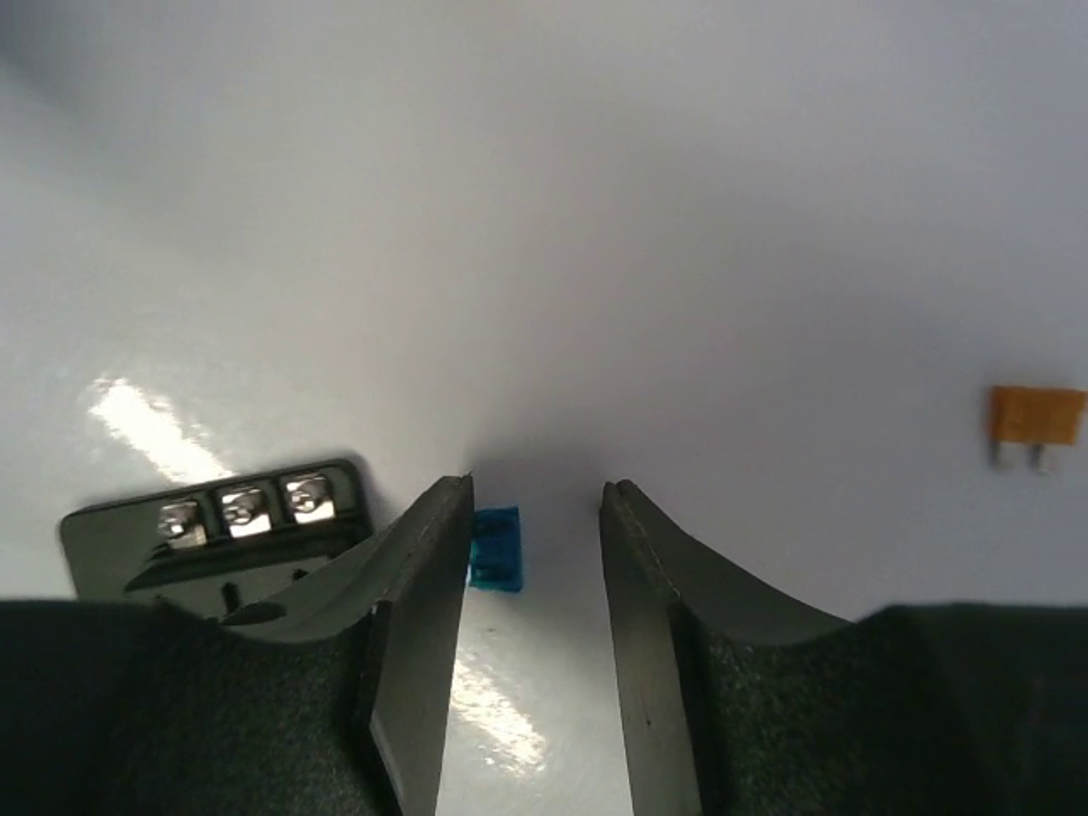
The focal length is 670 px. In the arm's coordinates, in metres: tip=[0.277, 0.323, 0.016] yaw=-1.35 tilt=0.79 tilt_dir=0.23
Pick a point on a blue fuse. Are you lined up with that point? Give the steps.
Blue fuse: pixel (495, 549)
Where the gripper would land if lowered straight down: (524, 489)
Offset right in the picture ≈ -0.007 m
Offset up in the picture ≈ -0.013 m
Picture right, in the arm's axes = (cos(yaw), sin(yaw)) = (cos(-1.35), sin(-1.35)) = (0.219, -0.976)
Picture up, in the arm's axes = (-sin(yaw), cos(yaw)) = (0.976, 0.219)
Move = offset right × picture right + offset up × picture up = -0.007 × (0.219, -0.976) + (-0.013) × (0.976, 0.219) = (-0.014, 0.004) m
Target = tip + move = (0.277, 0.323) + (-0.014, 0.004) = (0.263, 0.327) m
Distance to move = √((-0.014)² + 0.004²) = 0.015 m
Lined up (within 0.02 m)? 0.015 < 0.02, so yes
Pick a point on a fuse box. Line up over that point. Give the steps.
Fuse box: pixel (221, 519)
Where the gripper would land if lowered straight down: (524, 489)
Offset right in the picture ≈ -0.068 m
Offset up in the picture ≈ -0.005 m
Picture right, in the arm's axes = (cos(yaw), sin(yaw)) = (cos(-1.35), sin(-1.35)) = (0.219, -0.976)
Picture up, in the arm's axes = (-sin(yaw), cos(yaw)) = (0.976, 0.219)
Move = offset right × picture right + offset up × picture up = -0.068 × (0.219, -0.976) + (-0.005) × (0.976, 0.219) = (-0.020, 0.065) m
Target = tip + move = (0.277, 0.323) + (-0.020, 0.065) = (0.257, 0.388) m
Distance to move = √((-0.020)² + 0.065²) = 0.068 m
Lined up before the move (within 0.02 m)? 0.068 ≥ 0.02, so no
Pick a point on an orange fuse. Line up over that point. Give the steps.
Orange fuse: pixel (1037, 417)
Where the gripper would land if lowered straight down: (524, 489)
Offset right in the picture ≈ 0.114 m
Offset up in the picture ≈ 0.016 m
Picture right, in the arm's axes = (cos(yaw), sin(yaw)) = (cos(-1.35), sin(-1.35)) = (0.219, -0.976)
Picture up, in the arm's axes = (-sin(yaw), cos(yaw)) = (0.976, 0.219)
Move = offset right × picture right + offset up × picture up = 0.114 × (0.219, -0.976) + 0.016 × (0.976, 0.219) = (0.041, -0.108) m
Target = tip + move = (0.277, 0.323) + (0.041, -0.108) = (0.318, 0.215) m
Distance to move = √(0.041² + (-0.108)²) = 0.116 m
Lined up before the move (within 0.02 m)? 0.116 ≥ 0.02, so no
